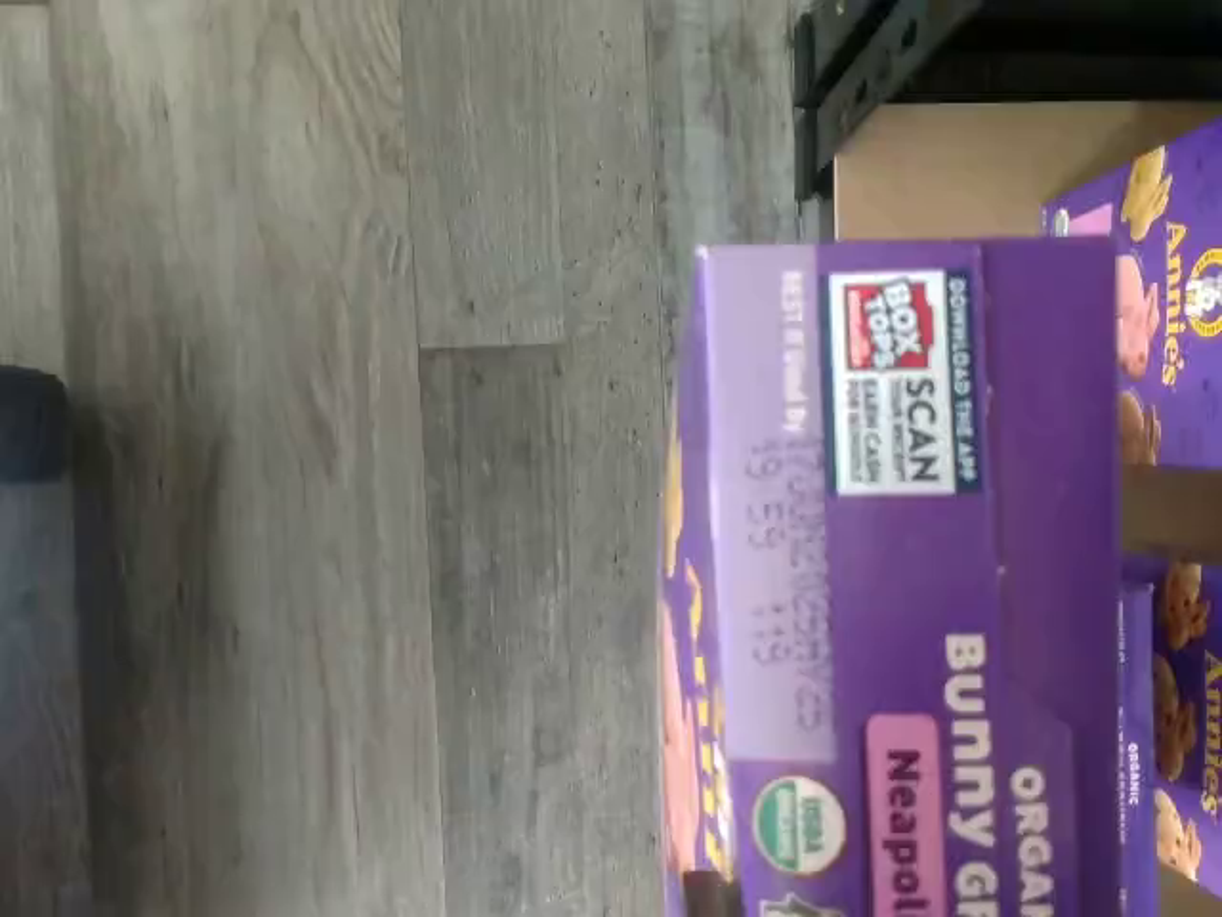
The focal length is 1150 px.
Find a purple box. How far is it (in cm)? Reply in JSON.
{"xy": [1156, 205], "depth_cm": 49.3}
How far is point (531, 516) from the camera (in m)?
0.671
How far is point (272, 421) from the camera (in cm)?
66.1
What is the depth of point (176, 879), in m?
0.657
